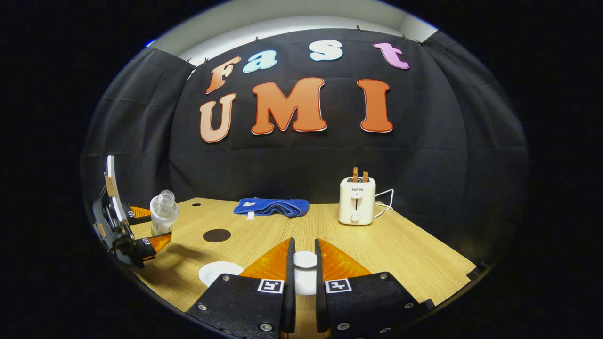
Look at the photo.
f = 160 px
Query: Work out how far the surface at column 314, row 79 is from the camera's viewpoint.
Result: Around 59.8 cm.
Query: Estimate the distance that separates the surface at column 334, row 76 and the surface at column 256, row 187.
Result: Around 75.7 cm.
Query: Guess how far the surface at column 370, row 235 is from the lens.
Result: Around 38.3 cm.
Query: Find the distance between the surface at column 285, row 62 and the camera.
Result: Around 62.1 cm.
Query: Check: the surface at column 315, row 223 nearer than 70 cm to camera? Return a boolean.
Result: True
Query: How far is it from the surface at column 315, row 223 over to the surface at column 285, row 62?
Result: Around 93.9 cm.
